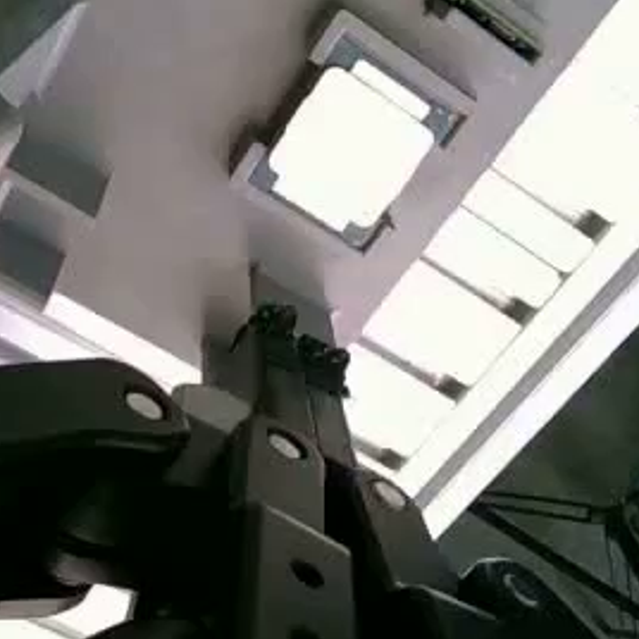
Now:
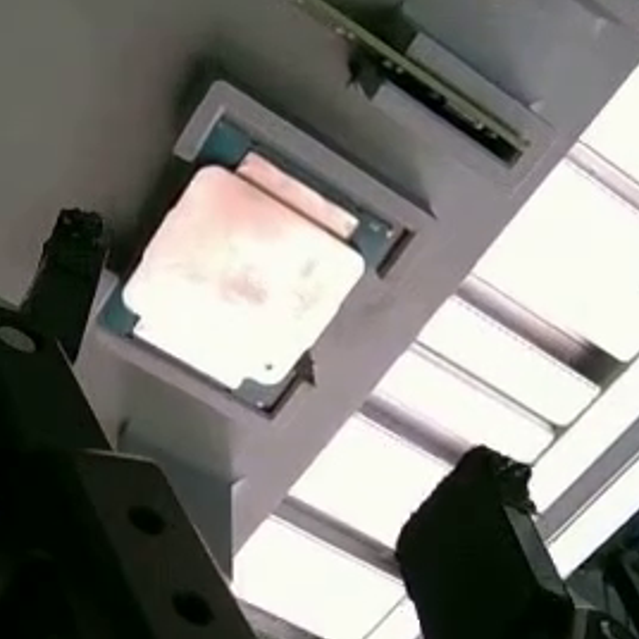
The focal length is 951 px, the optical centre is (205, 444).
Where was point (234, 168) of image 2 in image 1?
[349, 69]
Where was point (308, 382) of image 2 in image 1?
[390, 227]
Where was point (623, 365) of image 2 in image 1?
[610, 225]
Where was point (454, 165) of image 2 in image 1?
[495, 67]
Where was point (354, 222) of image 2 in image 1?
[427, 109]
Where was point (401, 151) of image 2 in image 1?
[460, 57]
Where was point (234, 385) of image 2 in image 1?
[341, 228]
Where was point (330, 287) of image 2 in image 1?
[409, 156]
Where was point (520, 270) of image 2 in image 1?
[540, 150]
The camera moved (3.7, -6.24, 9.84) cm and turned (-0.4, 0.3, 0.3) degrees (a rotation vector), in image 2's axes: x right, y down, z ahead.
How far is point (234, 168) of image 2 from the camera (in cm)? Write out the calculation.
Match in image 1: (349, 69)
Lens distortion: small
Corrected for the turn = (349, 69) rotated by (0.4, -0.3, -0.3) degrees = (342, 61)
Parallax in x = 342 - 234 = 108 px
Pixels from centre = 342 - 205 = 137 px
Depth = (focal length · move right - pixels from centre · move ahead) / parallax = (951 · 3.7 - 137 · 9.84) / 108 = (3518.7 - 1348.08) / 108 = 2170.62 / 108 = 20.1 cm
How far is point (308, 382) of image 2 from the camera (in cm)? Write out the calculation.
Match in image 1: (390, 227)
Lens distortion: small
Corrected for the turn = (390, 227) rotated by (0.4, -0.3, -0.3) degrees = (384, 219)
Parallax in y = 219 - 382 = -163 px
Pixels from centre = 219 - 444 = -225 px
Depth = (focal length · move down - pixels from centre · move ahead) / parallax = (951 · (-6.24) - (-225) · 9.84) / (-163) = (-5934.24 - (-2214)) / (-163) = -3720.24 / (-163) = 22.8 cm
